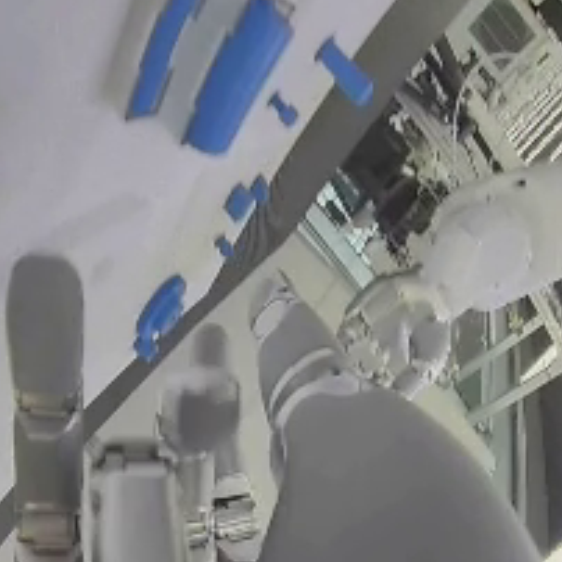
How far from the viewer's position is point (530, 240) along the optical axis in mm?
337

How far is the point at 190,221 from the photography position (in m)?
0.301

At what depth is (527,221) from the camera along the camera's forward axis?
339mm

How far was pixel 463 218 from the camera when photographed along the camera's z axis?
1.152ft

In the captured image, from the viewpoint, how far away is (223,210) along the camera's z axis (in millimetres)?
346

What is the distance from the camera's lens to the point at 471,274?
34.2cm

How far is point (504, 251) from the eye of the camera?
13.20 inches

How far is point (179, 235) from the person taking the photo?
0.298 metres
